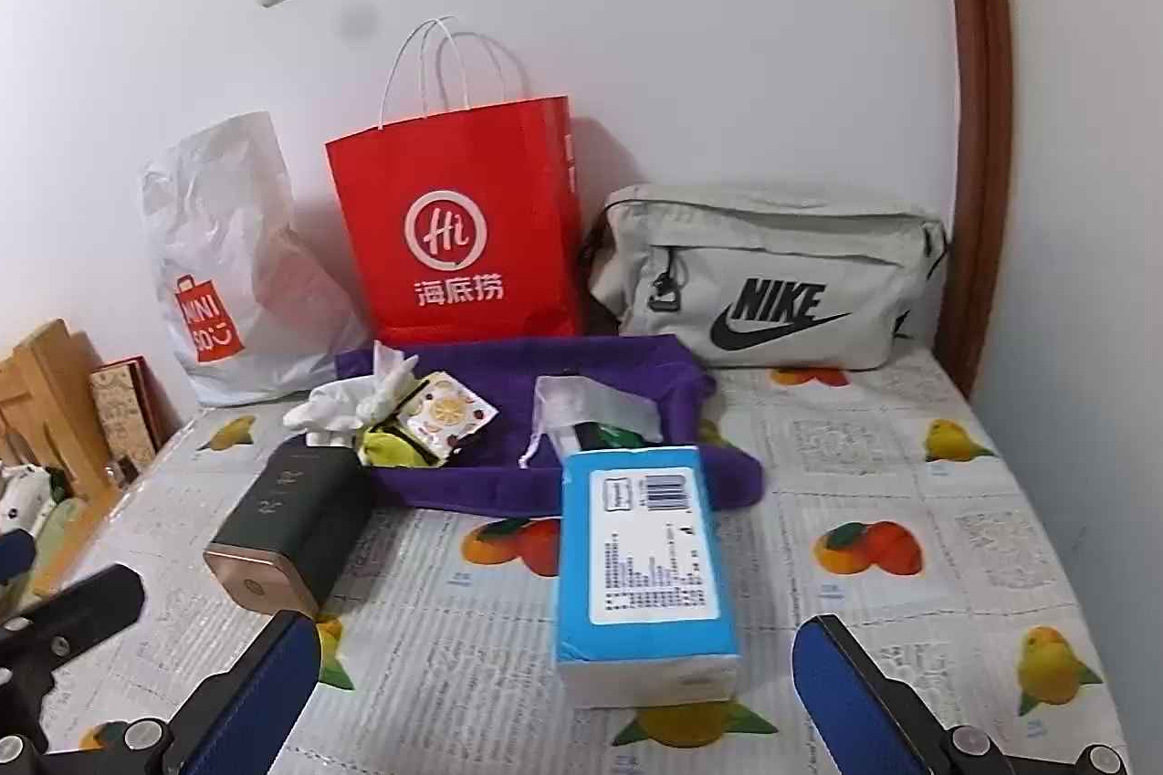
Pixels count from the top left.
Measured from the camera, the blue tissue pack is 0.285 m away.
For the blue tissue pack, the width is 0.086 m.
From the look of it, the desk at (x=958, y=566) is 0.316 m from the camera.
